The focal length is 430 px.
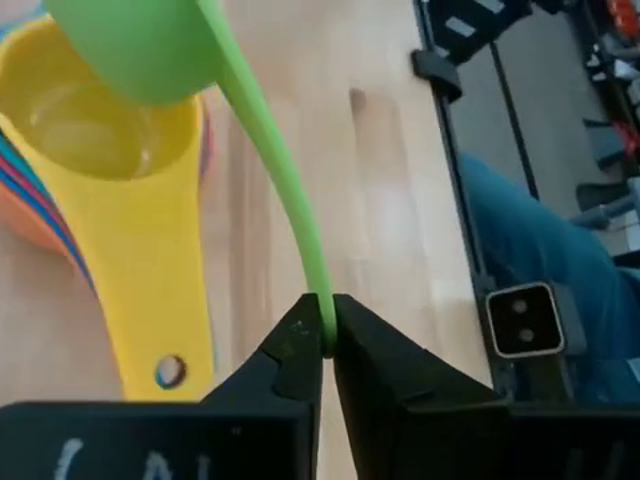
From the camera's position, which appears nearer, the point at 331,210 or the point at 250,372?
the point at 250,372

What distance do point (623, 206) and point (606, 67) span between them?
3.214m

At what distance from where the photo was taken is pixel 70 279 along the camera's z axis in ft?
0.555

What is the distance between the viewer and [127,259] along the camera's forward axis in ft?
0.409

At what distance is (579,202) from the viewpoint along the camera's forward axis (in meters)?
2.472

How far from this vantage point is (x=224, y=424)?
34 mm

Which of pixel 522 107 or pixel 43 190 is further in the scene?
pixel 522 107

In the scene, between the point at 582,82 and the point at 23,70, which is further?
the point at 582,82

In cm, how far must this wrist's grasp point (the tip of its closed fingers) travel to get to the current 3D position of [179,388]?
5.7

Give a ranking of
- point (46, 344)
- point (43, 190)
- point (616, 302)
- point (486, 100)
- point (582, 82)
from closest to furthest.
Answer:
point (43, 190) → point (46, 344) → point (616, 302) → point (486, 100) → point (582, 82)

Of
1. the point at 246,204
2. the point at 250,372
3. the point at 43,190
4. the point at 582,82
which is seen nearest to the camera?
the point at 250,372

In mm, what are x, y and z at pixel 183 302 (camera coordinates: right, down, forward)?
(-44, 20, 134)

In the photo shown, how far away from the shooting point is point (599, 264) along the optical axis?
764 millimetres

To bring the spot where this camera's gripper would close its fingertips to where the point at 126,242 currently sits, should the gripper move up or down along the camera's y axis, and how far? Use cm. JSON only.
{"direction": "up", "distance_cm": 1.9}

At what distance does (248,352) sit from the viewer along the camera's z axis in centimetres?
20.3

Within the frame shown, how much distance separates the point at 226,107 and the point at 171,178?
0.118m

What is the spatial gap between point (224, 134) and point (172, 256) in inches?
4.79

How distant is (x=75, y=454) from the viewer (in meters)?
0.034

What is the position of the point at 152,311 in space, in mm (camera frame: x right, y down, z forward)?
(-51, 22, 127)

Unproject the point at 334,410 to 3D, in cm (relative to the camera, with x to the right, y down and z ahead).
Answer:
(0.7, 8.6, 21.9)

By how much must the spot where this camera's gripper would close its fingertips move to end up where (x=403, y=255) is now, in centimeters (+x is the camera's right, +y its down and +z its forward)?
(5.2, -1.0, 17.5)

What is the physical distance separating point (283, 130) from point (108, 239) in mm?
160

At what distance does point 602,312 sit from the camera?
2.430 ft

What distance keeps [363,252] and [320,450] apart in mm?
113

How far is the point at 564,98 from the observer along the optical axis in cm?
285.0

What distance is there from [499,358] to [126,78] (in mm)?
283

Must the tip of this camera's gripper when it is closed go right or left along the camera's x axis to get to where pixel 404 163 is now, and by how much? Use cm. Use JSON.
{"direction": "right", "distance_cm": 5.9}
